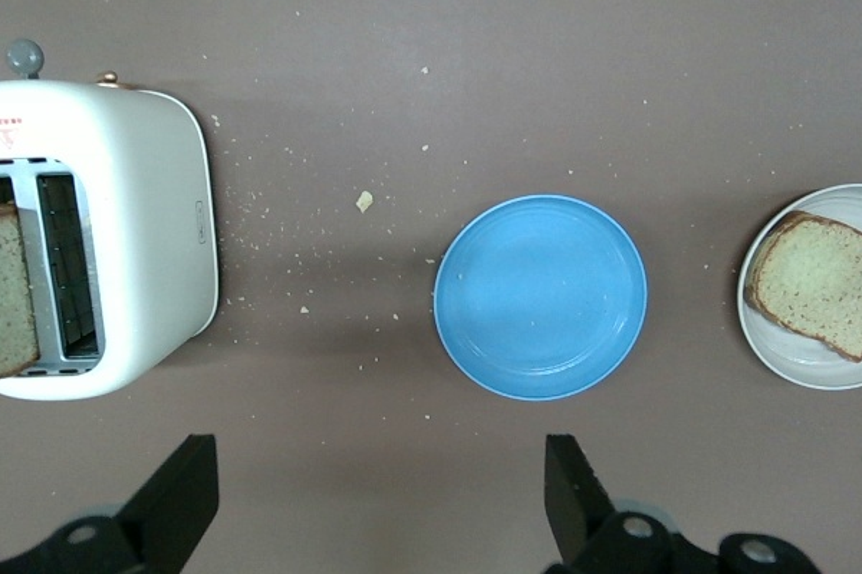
Prompt: Test item: indicate whether the white toaster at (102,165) is located left or right of the gripper.
Response: Left

Prompt: Test item: indicate whether the blue plate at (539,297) is located left or right of the gripper.
Response: Right

Prompt: Would the blue plate remain out ahead of the end effector after it moves 15 centimeters forward?
Response: Yep

Prompt: Along the gripper's axis, how far is the white toaster ahead of the jaws in centimetres?
Response: 21 centimeters

